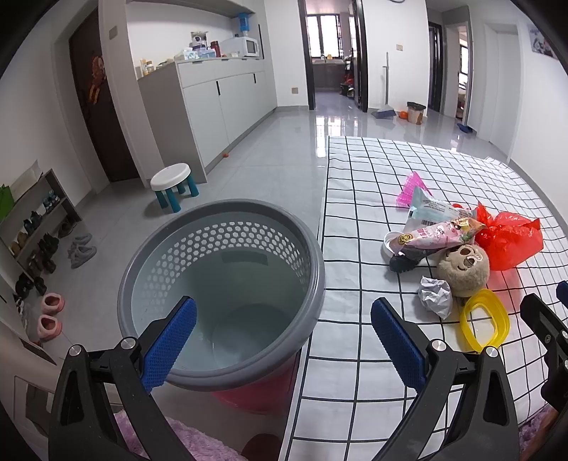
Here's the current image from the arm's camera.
please estimate depth for the grey perforated basket at pixel (220, 284)
I need it in millimeters.

400 mm.

Taking depth into account, what's the distance between the white stool at pixel (172, 183) and the grey perforated basket at pixel (220, 284), in millimeters?

885 mm.

Tell me how much more distant the white stool at pixel (172, 183) is than pixel (211, 333). I need it in millimeters.

633 mm.

For this image, determine the depth of pixel (340, 222). I need it in millimeters.

295 mm.

What depth would a depth sensor at the camera report for pixel (132, 198), in millimeters?

1399 mm.

Depth-wise, how much farther is pixel (108, 245) than pixel (422, 177), in millimeters?

646 mm.

